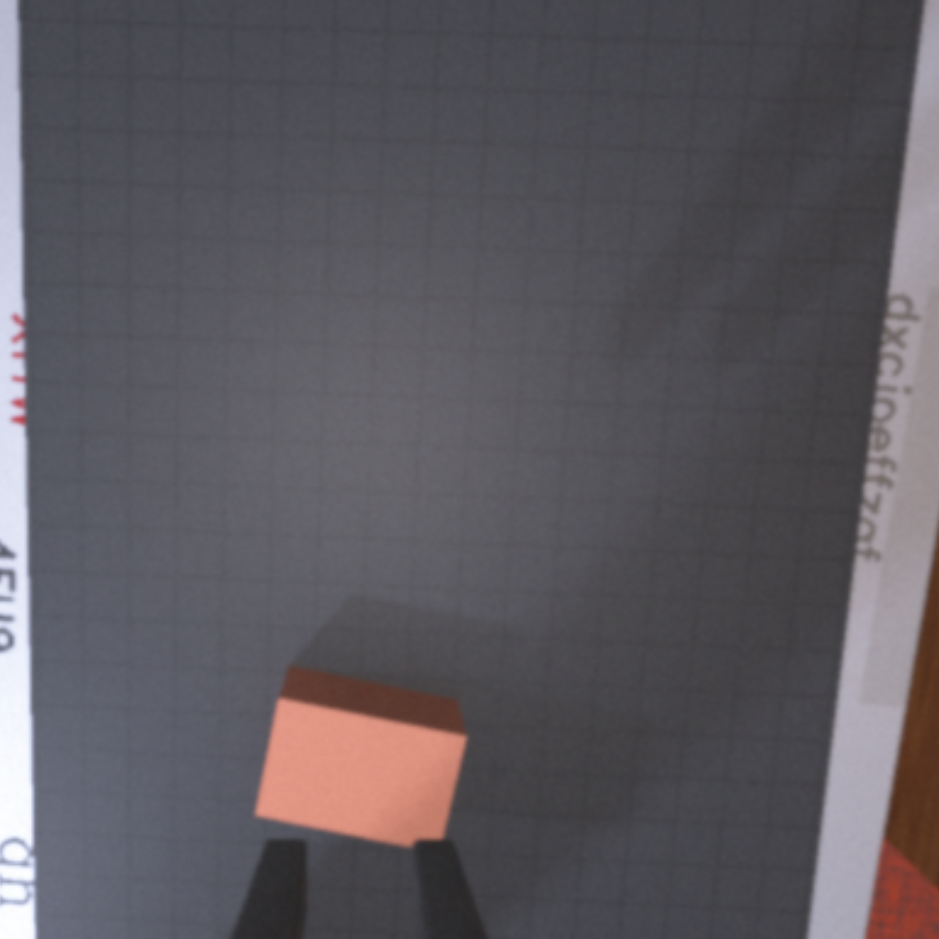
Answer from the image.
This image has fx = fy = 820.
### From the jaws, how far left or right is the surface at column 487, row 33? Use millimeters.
right by 32 mm

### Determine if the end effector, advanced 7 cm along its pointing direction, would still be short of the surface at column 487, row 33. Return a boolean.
true

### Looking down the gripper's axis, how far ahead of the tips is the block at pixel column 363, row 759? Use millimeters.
68 mm

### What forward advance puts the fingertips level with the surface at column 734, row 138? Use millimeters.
87 mm

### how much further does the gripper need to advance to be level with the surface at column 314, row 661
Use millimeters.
91 mm

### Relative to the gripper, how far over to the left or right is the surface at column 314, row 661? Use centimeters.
left by 1.3 cm

